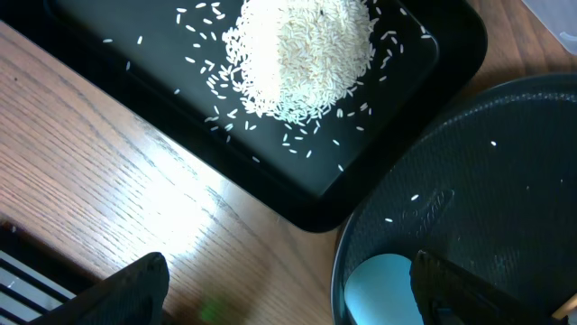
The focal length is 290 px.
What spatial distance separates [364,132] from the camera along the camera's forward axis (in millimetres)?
241

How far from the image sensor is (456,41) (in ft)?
0.695

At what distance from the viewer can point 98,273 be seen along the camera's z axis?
0.256 metres

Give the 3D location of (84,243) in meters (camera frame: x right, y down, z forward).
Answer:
(-0.176, 0.069, 0.248)

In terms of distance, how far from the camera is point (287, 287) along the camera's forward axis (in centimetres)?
27.8

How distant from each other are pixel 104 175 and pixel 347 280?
0.229 meters

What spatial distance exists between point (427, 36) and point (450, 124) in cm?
7.3

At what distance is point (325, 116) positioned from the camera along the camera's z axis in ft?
0.770

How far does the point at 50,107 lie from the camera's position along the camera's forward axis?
217 millimetres

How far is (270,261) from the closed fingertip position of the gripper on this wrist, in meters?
0.183

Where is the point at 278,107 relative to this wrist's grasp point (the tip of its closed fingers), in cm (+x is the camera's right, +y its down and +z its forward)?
(-0.9, -7.7, 13.4)

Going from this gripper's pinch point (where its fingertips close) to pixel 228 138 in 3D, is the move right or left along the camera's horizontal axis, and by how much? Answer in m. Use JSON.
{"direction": "left", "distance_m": 0.048}

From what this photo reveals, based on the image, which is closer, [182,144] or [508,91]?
[182,144]

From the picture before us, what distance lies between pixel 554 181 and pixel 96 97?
1.311 feet

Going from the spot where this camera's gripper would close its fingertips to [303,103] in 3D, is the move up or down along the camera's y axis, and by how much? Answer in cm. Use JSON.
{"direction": "up", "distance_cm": 8.0}

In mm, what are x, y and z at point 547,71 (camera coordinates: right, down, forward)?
(217, -77, 245)

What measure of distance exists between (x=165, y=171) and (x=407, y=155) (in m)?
0.200

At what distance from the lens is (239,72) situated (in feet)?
0.721

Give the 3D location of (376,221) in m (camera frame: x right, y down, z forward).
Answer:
(0.077, 0.052, 0.261)

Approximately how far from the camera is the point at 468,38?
0.659ft

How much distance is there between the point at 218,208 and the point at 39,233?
150mm

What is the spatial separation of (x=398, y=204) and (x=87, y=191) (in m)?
0.263

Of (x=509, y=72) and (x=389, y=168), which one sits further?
(x=509, y=72)

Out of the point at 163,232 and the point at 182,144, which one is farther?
the point at 163,232

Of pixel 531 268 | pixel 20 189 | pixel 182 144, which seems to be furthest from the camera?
pixel 531 268

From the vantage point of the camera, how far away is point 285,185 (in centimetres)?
24.7

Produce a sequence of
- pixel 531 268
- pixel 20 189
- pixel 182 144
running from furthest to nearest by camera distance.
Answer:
pixel 531 268 > pixel 20 189 > pixel 182 144
